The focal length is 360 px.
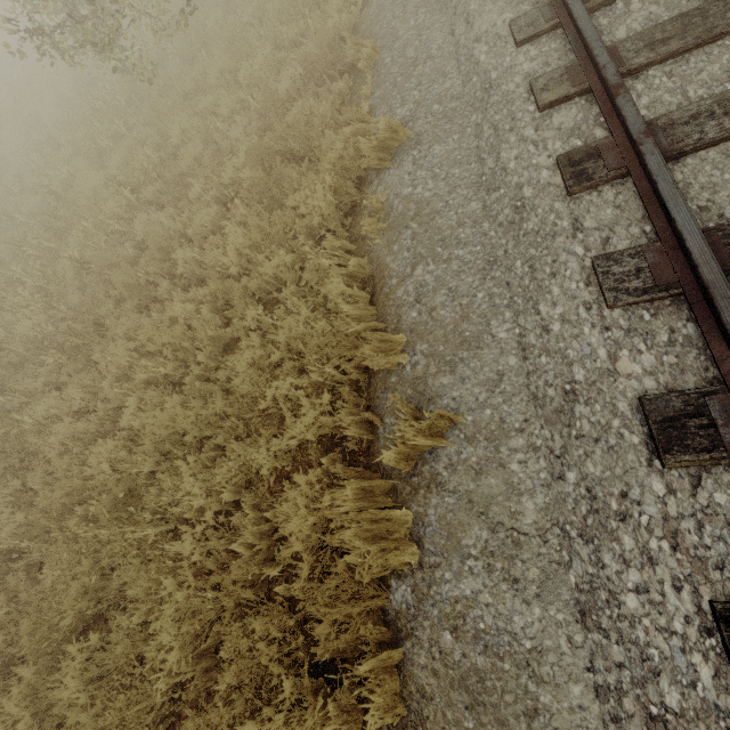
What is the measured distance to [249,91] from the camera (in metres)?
6.93

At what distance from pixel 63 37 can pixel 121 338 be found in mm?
6647

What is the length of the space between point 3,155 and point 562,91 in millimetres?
18398

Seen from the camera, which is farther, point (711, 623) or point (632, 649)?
point (632, 649)

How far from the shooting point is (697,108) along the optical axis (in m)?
2.63

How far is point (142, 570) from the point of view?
3730 millimetres

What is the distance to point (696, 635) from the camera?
1755 millimetres

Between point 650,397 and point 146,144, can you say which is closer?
point 650,397

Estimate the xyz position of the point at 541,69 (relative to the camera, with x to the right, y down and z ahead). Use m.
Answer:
(1.68, -2.82, 3.48)

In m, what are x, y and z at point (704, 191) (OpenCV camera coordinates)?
(2.29, -1.17, 2.46)

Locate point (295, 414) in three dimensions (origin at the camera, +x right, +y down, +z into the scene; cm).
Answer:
(-77, 56, 409)

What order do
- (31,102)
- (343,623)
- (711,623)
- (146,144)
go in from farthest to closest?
(31,102) → (146,144) → (343,623) → (711,623)

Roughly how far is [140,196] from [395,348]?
6424mm

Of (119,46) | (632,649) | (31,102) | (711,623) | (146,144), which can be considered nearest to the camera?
(711,623)

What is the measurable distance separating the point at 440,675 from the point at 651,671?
1.14 metres

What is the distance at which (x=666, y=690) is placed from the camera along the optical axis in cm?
175

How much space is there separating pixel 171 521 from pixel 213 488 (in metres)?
0.78

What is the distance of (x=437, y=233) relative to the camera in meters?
3.48

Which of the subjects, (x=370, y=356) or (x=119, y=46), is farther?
(x=119, y=46)

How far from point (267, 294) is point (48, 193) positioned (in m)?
7.88

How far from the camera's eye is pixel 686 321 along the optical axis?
2234mm

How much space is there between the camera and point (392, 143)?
4.19 m

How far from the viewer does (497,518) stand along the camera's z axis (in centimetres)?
241
